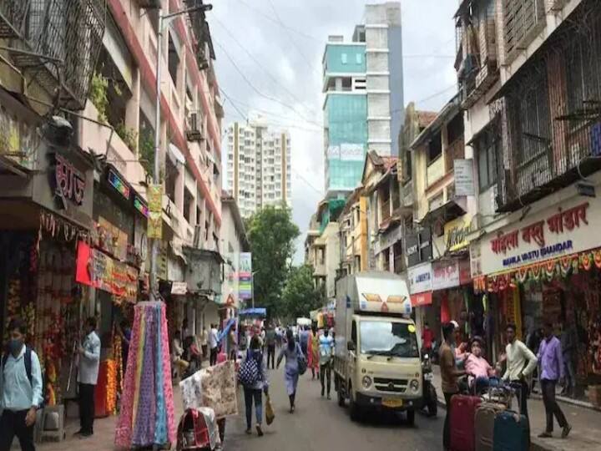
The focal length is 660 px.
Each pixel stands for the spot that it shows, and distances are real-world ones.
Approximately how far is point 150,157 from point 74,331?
27.4 feet

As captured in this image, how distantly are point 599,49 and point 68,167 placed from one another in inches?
400

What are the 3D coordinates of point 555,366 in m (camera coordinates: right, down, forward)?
(4.22, 2.33, 10.96)

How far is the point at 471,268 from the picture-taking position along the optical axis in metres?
21.5

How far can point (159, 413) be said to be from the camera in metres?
9.80

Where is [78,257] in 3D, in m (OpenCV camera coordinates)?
(-3.44, 0.50, 10.27)

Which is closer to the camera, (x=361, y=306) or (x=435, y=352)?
(x=361, y=306)

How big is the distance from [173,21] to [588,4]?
15810 millimetres

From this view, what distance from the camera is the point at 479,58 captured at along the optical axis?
20.8 metres

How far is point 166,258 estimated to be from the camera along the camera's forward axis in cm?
2227

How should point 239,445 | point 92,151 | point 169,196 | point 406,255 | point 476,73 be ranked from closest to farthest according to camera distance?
point 239,445, point 92,151, point 476,73, point 169,196, point 406,255

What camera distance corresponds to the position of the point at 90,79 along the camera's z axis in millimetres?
10469

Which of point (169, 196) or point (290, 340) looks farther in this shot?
point (169, 196)

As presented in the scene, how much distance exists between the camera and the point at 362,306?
1504cm

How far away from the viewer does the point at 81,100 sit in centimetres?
1009

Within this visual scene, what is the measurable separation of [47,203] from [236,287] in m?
42.9

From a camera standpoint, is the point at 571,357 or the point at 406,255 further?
the point at 406,255

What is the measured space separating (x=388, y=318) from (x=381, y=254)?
27.4 meters

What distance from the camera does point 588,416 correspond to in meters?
13.1

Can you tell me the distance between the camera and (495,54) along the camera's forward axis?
19469 millimetres

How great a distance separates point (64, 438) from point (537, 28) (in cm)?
1309

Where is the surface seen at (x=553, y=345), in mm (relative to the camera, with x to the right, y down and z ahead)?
(4271, 2026, 11195)

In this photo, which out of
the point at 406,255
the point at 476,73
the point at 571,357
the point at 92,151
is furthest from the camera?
the point at 406,255
